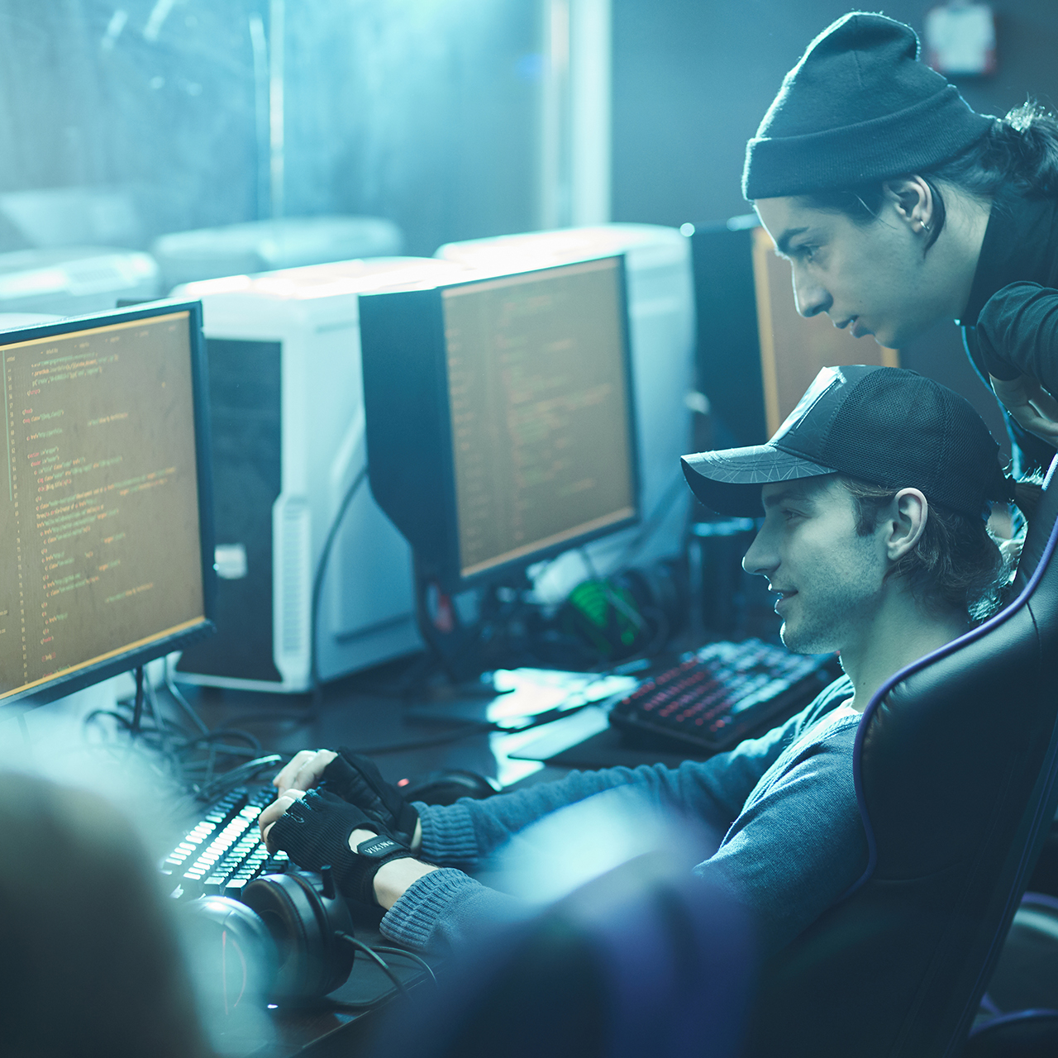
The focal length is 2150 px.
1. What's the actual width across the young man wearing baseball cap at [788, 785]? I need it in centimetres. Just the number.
39.0
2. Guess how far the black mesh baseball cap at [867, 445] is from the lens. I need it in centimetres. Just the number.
187.3
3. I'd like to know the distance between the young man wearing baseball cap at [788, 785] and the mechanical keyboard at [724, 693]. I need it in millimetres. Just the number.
538
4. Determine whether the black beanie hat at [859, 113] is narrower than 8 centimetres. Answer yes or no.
No
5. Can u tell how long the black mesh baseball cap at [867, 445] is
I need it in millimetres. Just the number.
270
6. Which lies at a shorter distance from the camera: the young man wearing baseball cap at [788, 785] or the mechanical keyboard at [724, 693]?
young man wearing baseball cap
